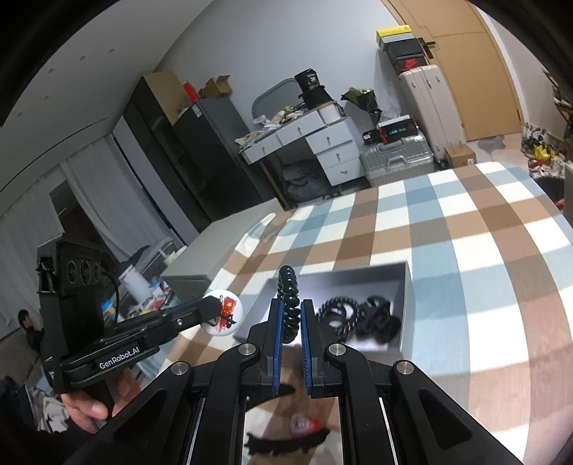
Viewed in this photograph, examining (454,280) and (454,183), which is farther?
(454,183)

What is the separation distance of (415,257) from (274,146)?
1679 mm

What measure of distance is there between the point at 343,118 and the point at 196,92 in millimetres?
1806

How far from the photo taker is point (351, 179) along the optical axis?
1.662m

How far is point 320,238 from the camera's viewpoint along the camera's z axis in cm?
45.0

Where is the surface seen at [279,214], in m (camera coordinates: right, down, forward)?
(-0.037, -0.100, 0.649)

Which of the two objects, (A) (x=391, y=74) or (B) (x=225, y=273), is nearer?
(B) (x=225, y=273)

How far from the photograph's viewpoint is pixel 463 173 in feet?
1.147

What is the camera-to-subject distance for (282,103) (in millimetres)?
1747

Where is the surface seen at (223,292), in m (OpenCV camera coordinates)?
(-0.059, 0.038, 0.182)

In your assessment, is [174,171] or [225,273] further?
[174,171]

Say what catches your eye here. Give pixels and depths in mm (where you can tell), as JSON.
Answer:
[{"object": "black coiled hair tie", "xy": [288, 286]}, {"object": "open grey box", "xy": [407, 308], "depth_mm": 159}]

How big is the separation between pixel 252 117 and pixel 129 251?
8.226ft

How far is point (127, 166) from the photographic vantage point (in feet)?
7.887

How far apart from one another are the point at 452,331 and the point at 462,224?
0.180 m

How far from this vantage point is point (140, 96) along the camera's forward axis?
5.564ft

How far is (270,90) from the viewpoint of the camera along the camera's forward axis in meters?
1.692

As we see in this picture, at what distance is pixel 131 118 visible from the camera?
1.942m
